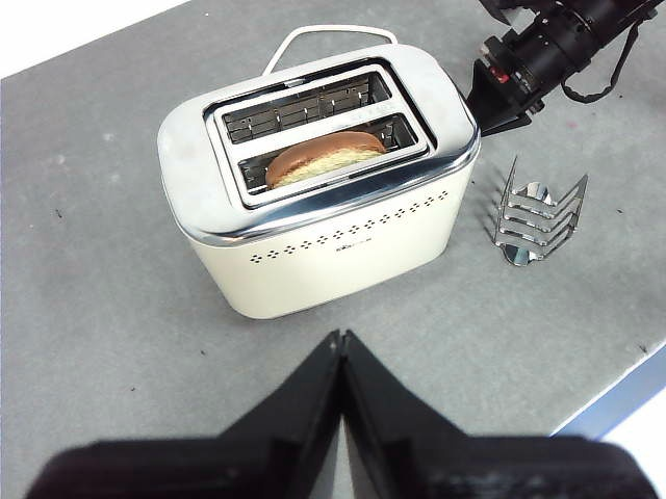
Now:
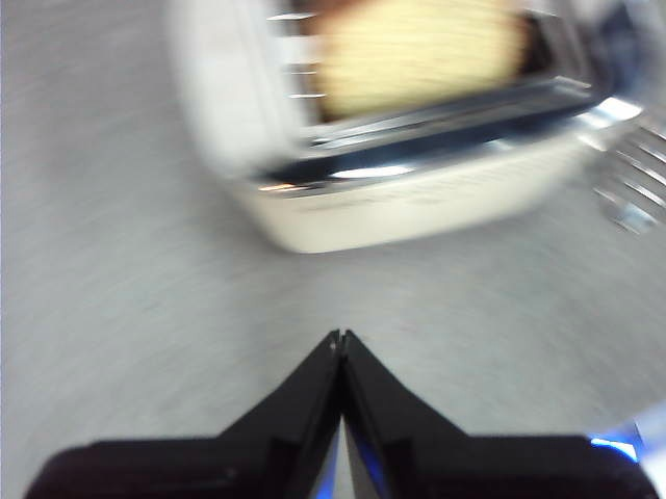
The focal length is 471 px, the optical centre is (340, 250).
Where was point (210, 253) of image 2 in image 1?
[182, 335]
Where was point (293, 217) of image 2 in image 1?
[247, 270]
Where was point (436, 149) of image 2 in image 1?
[341, 198]
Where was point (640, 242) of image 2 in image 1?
[532, 275]
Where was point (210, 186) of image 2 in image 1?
[179, 281]
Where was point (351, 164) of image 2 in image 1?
[284, 214]
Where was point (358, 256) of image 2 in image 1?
[310, 319]
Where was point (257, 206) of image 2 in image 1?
[218, 262]
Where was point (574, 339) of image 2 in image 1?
[498, 359]
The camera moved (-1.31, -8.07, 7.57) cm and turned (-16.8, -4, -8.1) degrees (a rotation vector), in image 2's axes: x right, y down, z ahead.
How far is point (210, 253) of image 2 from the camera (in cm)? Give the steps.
In image 1: (182, 335)
Lens distortion: small
With the camera's turn undone = (182, 335) rotated by (16.8, 4, 8.1) degrees = (218, 176)
Disparity in y = 176 - 253 = -77 px
Pixels from centre = 176 - 250 = -74 px
Depth = (focal length · move down - pixels from centre · move ahead) / disparity = (471 · (-8.07) - (-74) · 7.57) / (-77) = (-3800.97 - (-560.18)) / (-77) = -3240.79 / (-77) = 42.1 cm
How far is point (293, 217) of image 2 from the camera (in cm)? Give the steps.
In image 1: (247, 270)
Lens distortion: small
With the camera's turn undone = (247, 270) rotated by (16.8, 4, 8.1) degrees = (286, 119)
Disparity in y = 119 - 217 = -98 px
Pixels from centre = 119 - 250 = -131 px
Depth = (focal length · move down - pixels from centre · move ahead) / disparity = (471 · (-8.07) - (-131) · 7.57) / (-98) = (-3800.97 - (-991.67)) / (-98) = -2809.3 / (-98) = 28.7 cm
